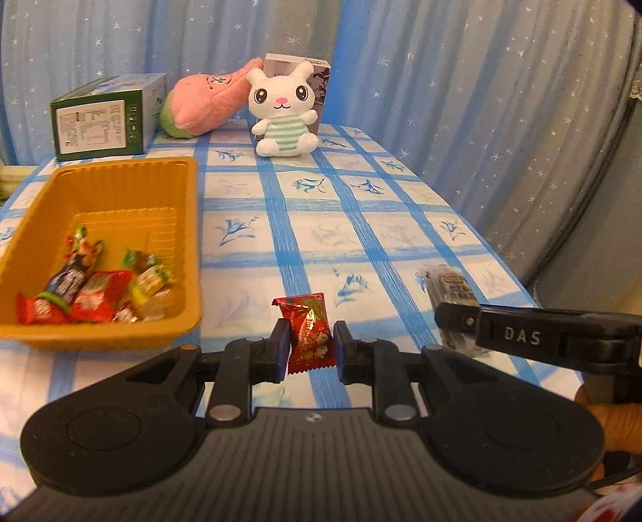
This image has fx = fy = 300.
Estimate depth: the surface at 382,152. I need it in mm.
The surface at 382,152 sits about 689 mm away.
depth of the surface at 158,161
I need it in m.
Somewhere near 0.341 m.
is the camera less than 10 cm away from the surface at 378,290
Nope
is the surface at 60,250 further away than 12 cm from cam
Yep
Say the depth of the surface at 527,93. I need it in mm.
708 mm from the camera.
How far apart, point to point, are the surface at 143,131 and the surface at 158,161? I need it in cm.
Somewhere around 19.1 cm.
